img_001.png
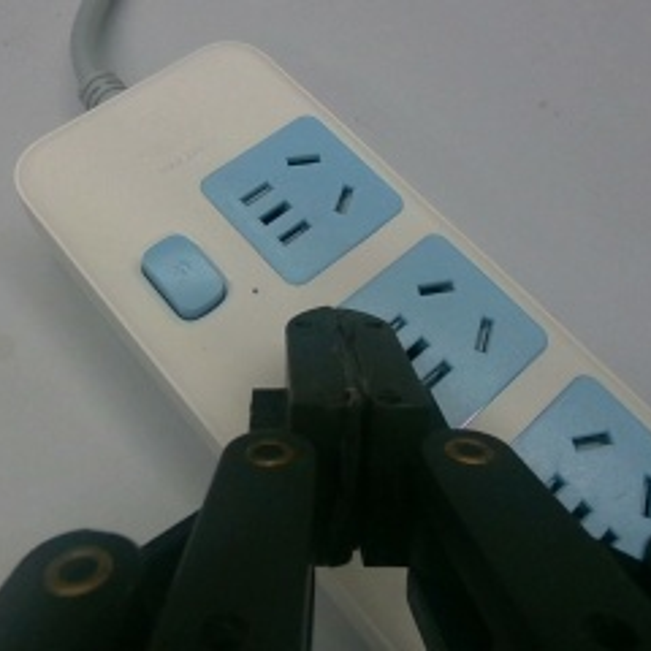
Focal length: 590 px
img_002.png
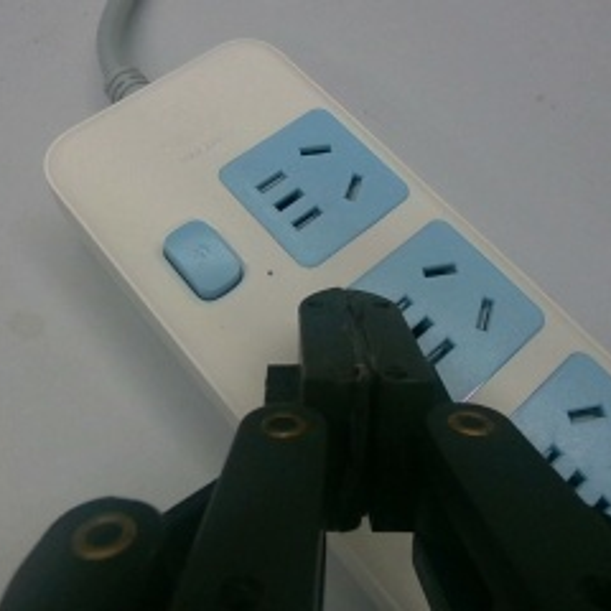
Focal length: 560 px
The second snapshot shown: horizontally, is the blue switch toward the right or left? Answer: Left
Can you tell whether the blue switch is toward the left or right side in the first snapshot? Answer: Left
